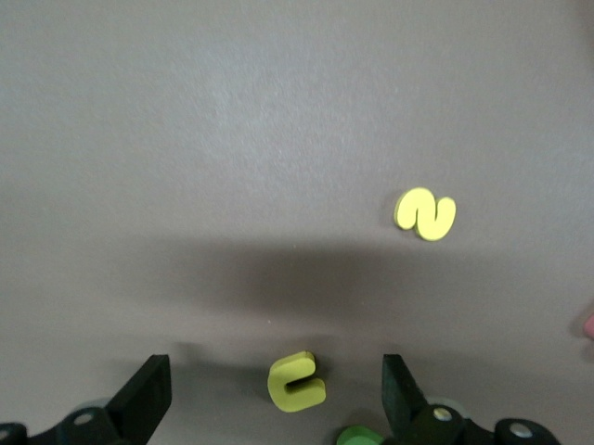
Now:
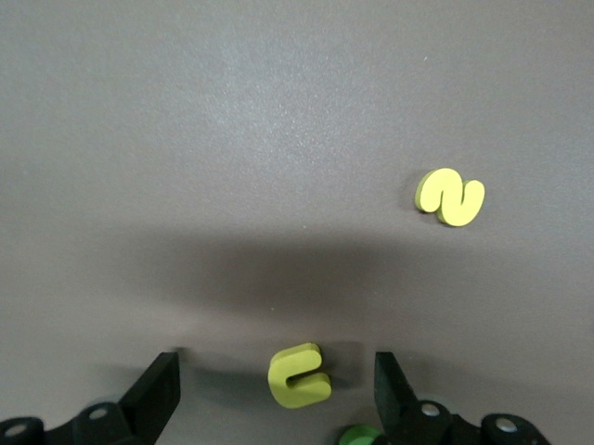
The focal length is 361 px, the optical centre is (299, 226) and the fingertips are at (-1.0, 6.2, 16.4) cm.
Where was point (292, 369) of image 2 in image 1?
[289, 376]
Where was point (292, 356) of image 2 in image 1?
[289, 364]
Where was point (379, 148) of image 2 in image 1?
[359, 172]
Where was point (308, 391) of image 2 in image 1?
[304, 396]
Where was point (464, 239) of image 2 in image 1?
[441, 251]
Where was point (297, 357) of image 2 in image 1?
[293, 365]
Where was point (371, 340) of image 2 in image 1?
[362, 345]
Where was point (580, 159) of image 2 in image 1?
[543, 174]
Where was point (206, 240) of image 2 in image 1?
[204, 252]
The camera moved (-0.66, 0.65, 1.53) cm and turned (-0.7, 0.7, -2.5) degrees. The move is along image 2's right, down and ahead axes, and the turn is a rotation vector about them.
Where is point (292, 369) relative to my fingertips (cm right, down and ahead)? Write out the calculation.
Same point in image 1: (289, 376)
Lens distortion: small
With the camera's turn undone = (289, 376) rotated by (0.7, -0.7, 2.5) degrees = (278, 370)
Shift in x = 278 - 292 = -14 px
Pixels from centre = 278 - 299 = -21 px
Depth = (focal length * move right - pixels from centre * move ahead) / shift = (361 * (-0.66) - (-21) * 1.53) / (-14) = (-238.26 - (-32.13)) / (-14) = -206.13 / (-14) = 14.7 cm
Right of the camera = (x - centre x) * depth / focal length = (292 - 299) * 14.7 / 361 = -0.3 cm
Down from the camera = (y - centre y) * depth / focal length = (369 - 226) * 14.7 / 361 = 5.8 cm
Offset = (right, down, depth) - fingertips = (-0.3, 5.8, 14.7) - (-1.0, 6.2, 16.4) = (0.7, -0.4, -1.7) cm
Is that point where the fingertips would close? yes
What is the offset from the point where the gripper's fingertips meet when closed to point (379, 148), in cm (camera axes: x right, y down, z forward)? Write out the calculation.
Same point in image 1: (359, 172)
Lens distortion: small
With the camera's turn undone = (359, 172) rotated by (0.7, -0.7, 2.5) degrees = (357, 170)
Shift in x = 357 - 379 = -22 px
Pixels from centre = 357 - 299 = 58 px
Depth = (focal length * move right - pixels from centre * move ahead) / shift = (361 * (-0.66) - 58 * 1.53) / (-22) = (-238.26 - 88.74) / (-22) = -327 / (-22) = 14.9 cm
Right of the camera = (x - centre x) * depth / focal length = (379 - 299) * 14.9 / 361 = 3.3 cm
Down from the camera = (y - centre y) * depth / focal length = (148 - 226) * 14.9 / 361 = -3.2 cm
Offset = (right, down, depth) - fingertips = (3.3, -3.2, 14.9) - (-1.0, 6.2, 16.4) = (4.3, -9.4, -1.5) cm
Is that point where the fingertips would close? no
